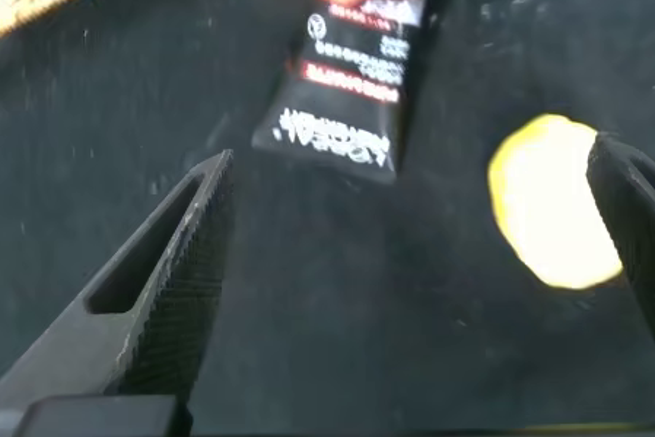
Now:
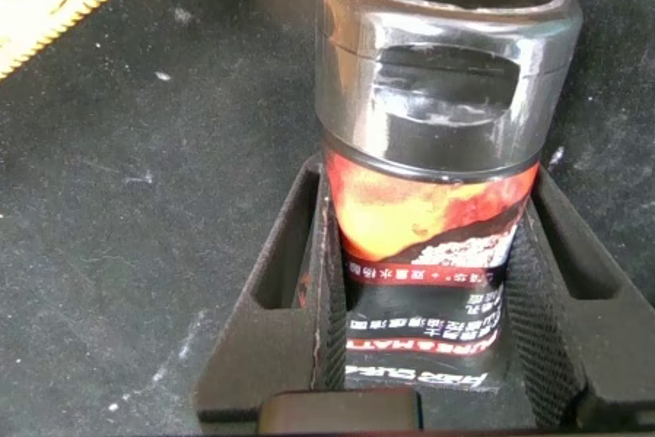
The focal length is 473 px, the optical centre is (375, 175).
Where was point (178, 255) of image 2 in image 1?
[219, 72]
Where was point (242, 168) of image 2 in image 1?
[265, 18]
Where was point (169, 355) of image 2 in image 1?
[199, 147]
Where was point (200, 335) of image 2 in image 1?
[223, 130]
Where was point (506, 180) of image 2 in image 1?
out of view
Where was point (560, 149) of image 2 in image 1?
[435, 15]
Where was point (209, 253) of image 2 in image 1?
[238, 71]
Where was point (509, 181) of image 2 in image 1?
out of view
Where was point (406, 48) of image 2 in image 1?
out of view
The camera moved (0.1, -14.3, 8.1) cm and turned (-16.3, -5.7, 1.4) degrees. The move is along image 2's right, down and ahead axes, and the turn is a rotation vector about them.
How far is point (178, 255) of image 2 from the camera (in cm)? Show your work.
Match in image 1: (219, 72)
Lens distortion: small
Without the rotation = (219, 72) rotated by (16.3, 5.7, -1.4) degrees = (252, -73)
Shift in y = -73 - 255 = -328 px
Pixels from centre = -73 - 175 = -248 px
Depth = (focal length * move down - pixels from centre * move ahead) / shift = (473 * (-14.3) - (-248) * 8.1) / (-328) = (-6763.9 - (-2008.8)) / (-328) = -4755.1 / (-328) = 14.5 cm
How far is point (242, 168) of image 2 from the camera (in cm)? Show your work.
Match in image 1: (265, 18)
Lens distortion: small
Without the rotation = (265, 18) rotated by (16.3, 5.7, -1.4) degrees = (295, -144)
Shift in y = -144 - 168 = -312 px
Pixels from centre = -144 - 175 = -319 px
Depth = (focal length * move down - pixels from centre * move ahead) / shift = (473 * (-14.3) - (-319) * 8.1) / (-312) = (-6763.9 - (-2583.9)) / (-312) = -4180 / (-312) = 13.4 cm
